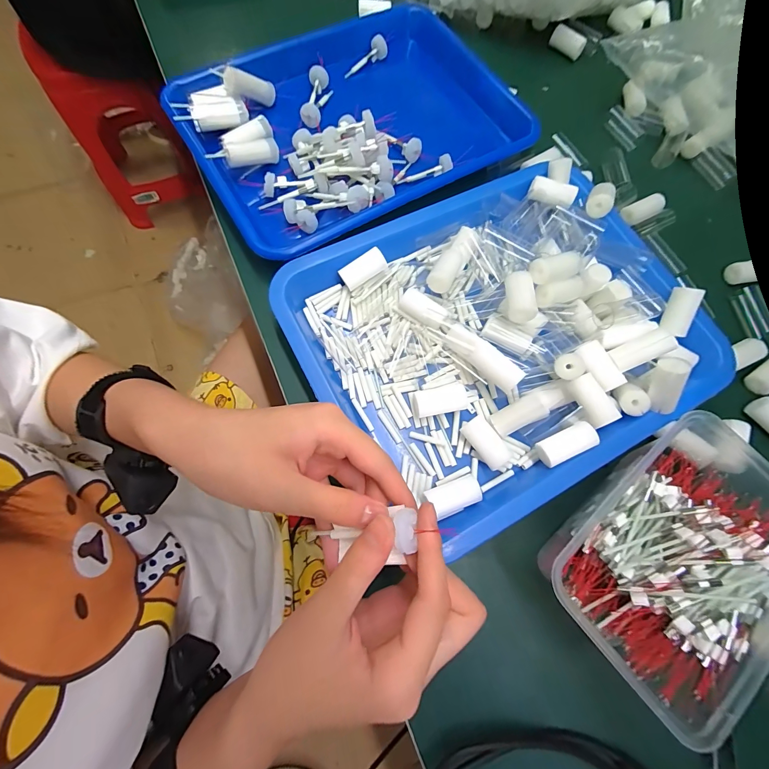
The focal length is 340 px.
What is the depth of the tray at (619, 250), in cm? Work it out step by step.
Edges: (321, 402), (617, 213)
True size ≈ 29.7 cm
Size in pixels = √((617 − 321)² + (402 − 213)²) = 351 px
Distance = focal length × true size ÷ size in pixels = 340 × 29.7 ÷ 351 = 28.8 cm
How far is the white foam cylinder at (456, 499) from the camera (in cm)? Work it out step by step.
Edges: (426, 500), (475, 478)
True size ≈ 4.1 cm
Size in pixels = √((475 − 426)² + (500 − 478)²) = 54 px
Distance = focal length × true size ÷ size in pixels = 340 × 4.1 ÷ 54 = 25.8 cm
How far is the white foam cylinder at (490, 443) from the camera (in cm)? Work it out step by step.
Edges: (464, 422), (505, 470)
True size ≈ 4.9 cm
Size in pixels = √((505 − 464)² + (470 − 422)²) = 63 px
Distance = focal length × true size ÷ size in pixels = 340 × 4.9 ÷ 63 = 26.4 cm
